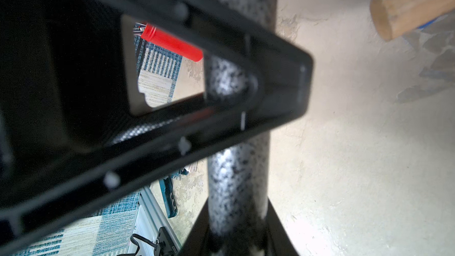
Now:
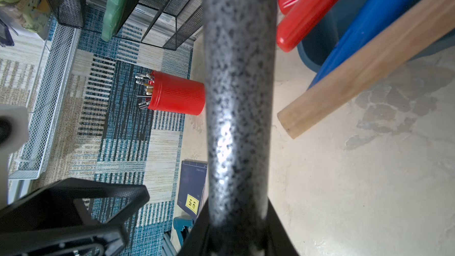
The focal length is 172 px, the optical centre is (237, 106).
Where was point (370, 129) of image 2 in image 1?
[439, 79]
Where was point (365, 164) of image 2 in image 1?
[421, 120]
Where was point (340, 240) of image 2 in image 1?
[366, 202]
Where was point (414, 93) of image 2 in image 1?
out of view
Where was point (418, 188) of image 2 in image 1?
out of view
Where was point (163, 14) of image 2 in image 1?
out of view
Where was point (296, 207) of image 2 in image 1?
[312, 164]
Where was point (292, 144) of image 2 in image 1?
[319, 95]
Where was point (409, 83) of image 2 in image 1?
out of view
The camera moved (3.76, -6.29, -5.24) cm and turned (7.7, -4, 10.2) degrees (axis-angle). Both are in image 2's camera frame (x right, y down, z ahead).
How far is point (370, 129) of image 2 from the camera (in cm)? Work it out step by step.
In image 1: (439, 79)
Lens distortion: small
With the camera's turn undone = (439, 79) rotated by (-7.7, 4, -10.2) degrees = (457, 62)
Disparity in x = 457 − 370 = 87 px
Pixels from centre = 457 − 237 = 220 px
Depth = (focal length × move right − pixels from centre × move ahead) / disparity = (172 × 3.76 − 220 × (-5.24)) / 87 = (646.72 − (-1152.8)) / 87 = 1799.52 / 87 = 20.7 cm
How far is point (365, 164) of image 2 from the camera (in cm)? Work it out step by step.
In image 1: (421, 120)
Lens distortion: small
With the camera's turn undone = (421, 120) rotated by (-7.7, 4, -10.2) degrees = (452, 108)
Disparity in x = 452 − 365 = 87 px
Pixels from centre = 452 − 237 = 215 px
Depth = (focal length × move right − pixels from centre × move ahead) / disparity = (172 × 3.76 − 215 × (-5.24)) / 87 = (646.72 − (-1126.6)) / 87 = 1773.32 / 87 = 20.4 cm
